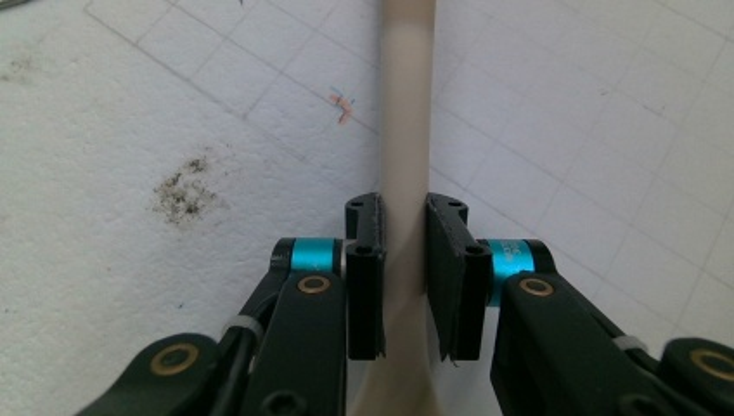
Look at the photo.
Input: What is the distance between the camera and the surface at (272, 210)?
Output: The surface at (272, 210) sits about 0.115 meters away.
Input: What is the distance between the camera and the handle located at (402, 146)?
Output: The handle located at (402, 146) sits about 0.096 meters away.
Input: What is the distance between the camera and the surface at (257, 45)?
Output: The surface at (257, 45) sits about 0.128 meters away.
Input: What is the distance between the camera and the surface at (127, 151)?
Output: The surface at (127, 151) sits about 0.118 meters away.
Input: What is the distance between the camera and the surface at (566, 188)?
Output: The surface at (566, 188) sits about 0.118 meters away.
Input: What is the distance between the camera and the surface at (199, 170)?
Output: The surface at (199, 170) sits about 0.117 meters away.
